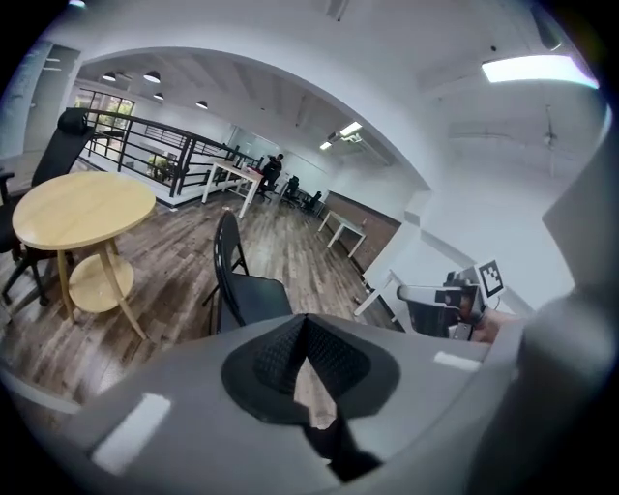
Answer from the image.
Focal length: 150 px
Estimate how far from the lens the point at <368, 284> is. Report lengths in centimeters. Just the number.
269.1

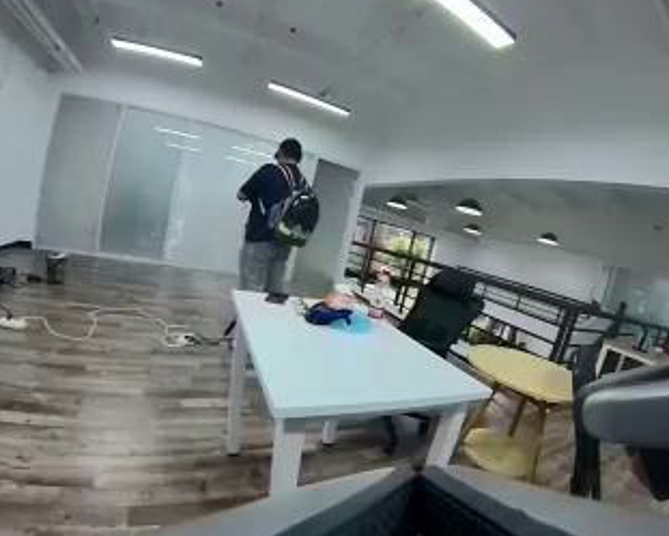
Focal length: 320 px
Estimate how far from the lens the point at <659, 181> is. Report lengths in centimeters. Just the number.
172.9

